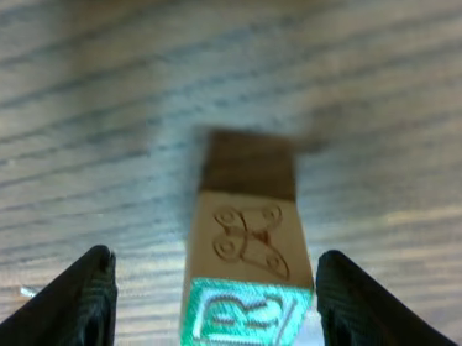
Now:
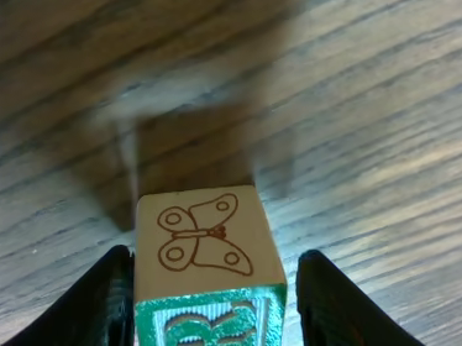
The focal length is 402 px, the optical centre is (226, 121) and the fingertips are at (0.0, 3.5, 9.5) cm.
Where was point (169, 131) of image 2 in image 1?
[239, 144]
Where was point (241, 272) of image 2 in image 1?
[279, 274]
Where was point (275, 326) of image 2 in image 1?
[295, 323]
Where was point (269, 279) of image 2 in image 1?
[301, 285]
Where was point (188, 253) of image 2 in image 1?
[237, 248]
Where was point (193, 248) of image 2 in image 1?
[241, 245]
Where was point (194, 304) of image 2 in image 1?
[235, 290]
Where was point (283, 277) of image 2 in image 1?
[312, 285]
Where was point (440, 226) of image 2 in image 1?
[445, 273]
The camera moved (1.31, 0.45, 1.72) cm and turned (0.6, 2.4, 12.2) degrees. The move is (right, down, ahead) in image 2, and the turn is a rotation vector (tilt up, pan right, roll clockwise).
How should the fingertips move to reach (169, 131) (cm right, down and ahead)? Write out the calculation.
Same point in image 1: (239, 144)
Lens distortion: small
Corrected for the turn = (239, 144) rotated by (-0.6, -2.4, -12.2) degrees = (227, 147)
Shift in x = 227 - 169 = 58 px
Pixels from centre = 227 - 226 = 1 px
Depth = (focal length · move right - pixels from centre · move ahead) / shift = (402 · 1.31 - 1 · 1.72) / 58 = (526.62 - 1.72) / 58 = 524.9 / 58 = 9.0 cm
Right of the camera = (x - centre x) · depth / focal length = (169 - 226) · 9.0 / 402 = -1.3 cm
Down from the camera = (y - centre y) · depth / focal length = (131 - 121) · 9.0 / 402 = 0.2 cm
From the fingertips = (right, down, depth) - fingertips = (-1.3, 0.2, 9.0) - (0.0, 3.5, 9.5) = (-1.3, -3.3, -0.5) cm
Would the fingertips close on that exact spot? no
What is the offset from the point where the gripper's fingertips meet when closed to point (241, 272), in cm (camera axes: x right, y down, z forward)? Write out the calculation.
Same point in image 1: (279, 274)
Lens distortion: small
Corrected for the turn = (279, 274) rotated by (-0.6, -2.4, -12.2) degrees = (294, 265)
Shift in x = 294 - 241 = 53 px
Pixels from centre = 294 - 226 = 68 px
Depth = (focal length · move right - pixels from centre · move ahead) / shift = (402 · 1.31 - 68 · 1.72) / 53 = (526.62 - 116.96) / 53 = 409.66 / 53 = 7.7 cm
Right of the camera = (x - centre x) · depth / focal length = (241 - 226) · 7.7 / 402 = 0.3 cm
Down from the camera = (y - centre y) · depth / focal length = (272 - 121) · 7.7 / 402 = 2.9 cm
From the fingertips = (right, down, depth) - fingertips = (0.3, 2.9, 7.7) - (0.0, 3.5, 9.5) = (0.3, -0.6, -1.8) cm
Would the fingertips close on that exact spot? maybe
